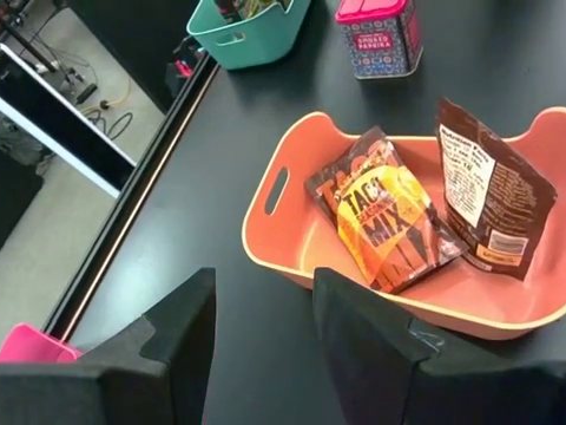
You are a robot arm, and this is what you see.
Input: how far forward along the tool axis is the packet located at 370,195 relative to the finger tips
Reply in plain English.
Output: Projected onto the approach axis, the distance from the fingertips to the packet located at 370,195 comes to 19.8 centimetres.
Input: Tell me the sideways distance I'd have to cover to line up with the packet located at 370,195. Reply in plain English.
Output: The arm's lateral step to align the jaws with the packet located at 370,195 is 10.2 centimetres to the right.
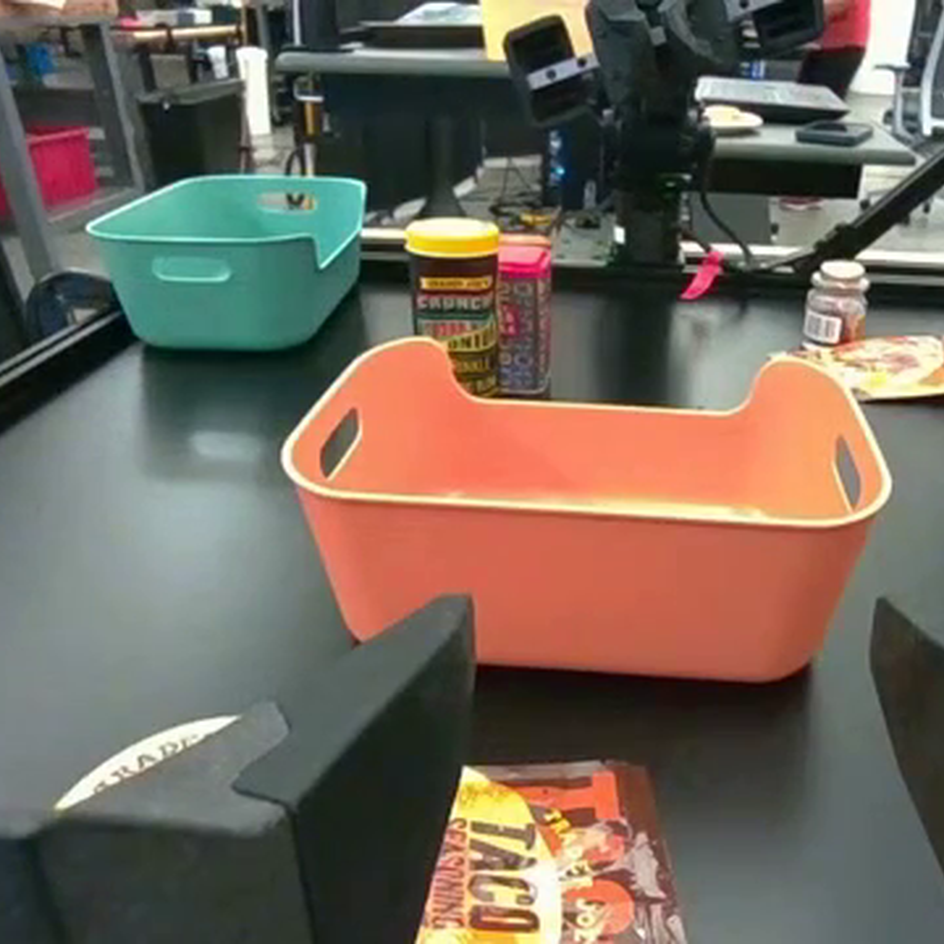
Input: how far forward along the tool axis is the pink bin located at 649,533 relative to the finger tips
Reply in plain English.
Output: Projected onto the approach axis, the distance from the fingertips to the pink bin located at 649,533 comes to 13.9 centimetres.
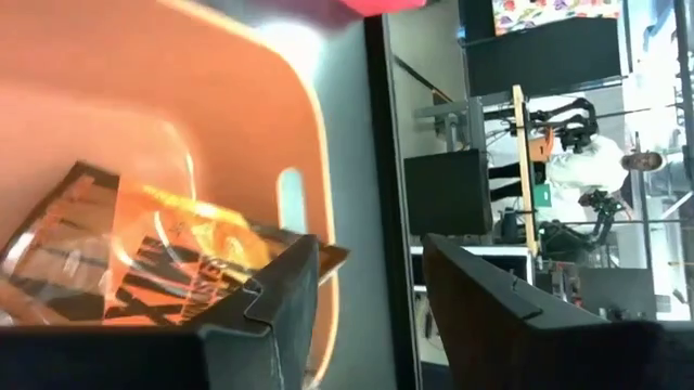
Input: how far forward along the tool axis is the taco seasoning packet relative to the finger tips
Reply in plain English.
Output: Projected onto the approach axis, the distance from the fingertips to the taco seasoning packet comes to 0.9 centimetres.
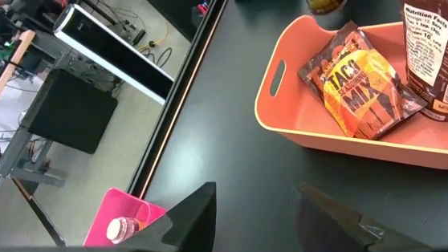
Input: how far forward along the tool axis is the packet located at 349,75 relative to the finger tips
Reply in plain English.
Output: Projected onto the approach axis, the distance from the fingertips to the packet located at 349,75 comes to 19.3 centimetres.
